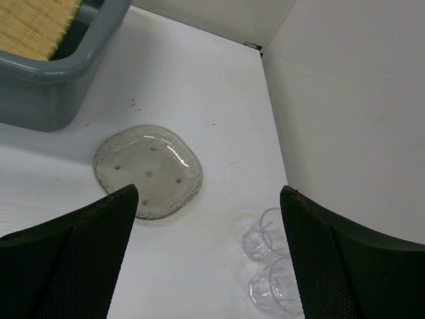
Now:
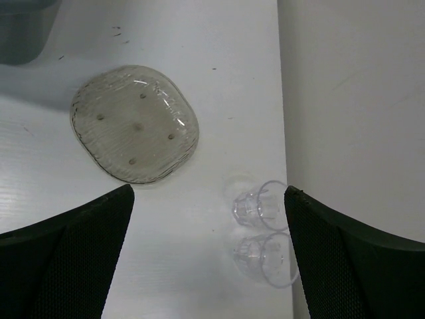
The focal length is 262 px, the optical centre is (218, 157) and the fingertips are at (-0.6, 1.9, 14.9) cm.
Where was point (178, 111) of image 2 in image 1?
[183, 159]
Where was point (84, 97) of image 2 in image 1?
[104, 151]
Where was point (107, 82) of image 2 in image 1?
[123, 139]
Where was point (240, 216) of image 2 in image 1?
[250, 250]
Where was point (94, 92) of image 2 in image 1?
[112, 147]
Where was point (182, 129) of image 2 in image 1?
[188, 174]
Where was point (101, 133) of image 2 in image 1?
[118, 179]
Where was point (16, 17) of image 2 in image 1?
[59, 88]
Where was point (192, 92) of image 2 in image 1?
[195, 143]
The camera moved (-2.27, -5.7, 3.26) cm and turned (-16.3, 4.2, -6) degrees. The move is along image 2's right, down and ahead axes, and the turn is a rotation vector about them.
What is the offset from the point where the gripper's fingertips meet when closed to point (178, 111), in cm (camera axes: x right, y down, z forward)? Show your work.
Match in image 1: (183, 159)
Lens distortion: small
Without the rotation = (183, 159) rotated by (16.3, -4.2, 6) degrees = (165, 77)
Disparity in y = 77 − 111 = -34 px
Pixels from centre = 77 − 157 = -80 px
Depth = (focal length × move down − pixels from centre × move ahead) ÷ disparity = (262 × (-5.7) − (-80) × 3.26) ÷ (-34) = (-1493.4 − (-260.8)) ÷ (-34) = -1232.6 ÷ (-34) = 36.3 cm
Right of the camera = (x − centre x) × depth ÷ focal length = (178 − 218) × 36.3 ÷ 262 = -5.5 cm
Down from the camera = (y − centre y) × depth ÷ focal length = (111 − 157) × 36.3 ÷ 262 = -6.4 cm
From the fingertips = (right, down, depth) − fingertips = (-5.5, -6.4, 36.3) − (-0.6, 1.9, 14.9) = (-4.9, -8.3, 21.4) cm
Between the fingers? no
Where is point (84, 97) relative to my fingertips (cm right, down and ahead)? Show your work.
Match in image 1: (104, 151)
Lens distortion: small
Without the rotation = (104, 151) rotated by (16.3, -4.2, 6) degrees = (78, 58)
Disparity in y = 58 − 97 = -39 px
Pixels from centre = 58 − 157 = -99 px
Depth = (focal length × move down − pixels from centre × move ahead) ÷ disparity = (262 × (-5.7) − (-99) × 3.26) ÷ (-39) = (-1493.4 − (-322.74)) ÷ (-39) = -1170.66 ÷ (-39) = 30.0 cm
Right of the camera ≈ -15.5 cm
Down from the camera ≈ -7.0 cm
From the fingertips = (right, down, depth) − fingertips = (-15.5, -7.0, 30.0) − (-0.6, 1.9, 14.9) = (-14.9, -8.9, 15.1) cm
Between the fingers? no
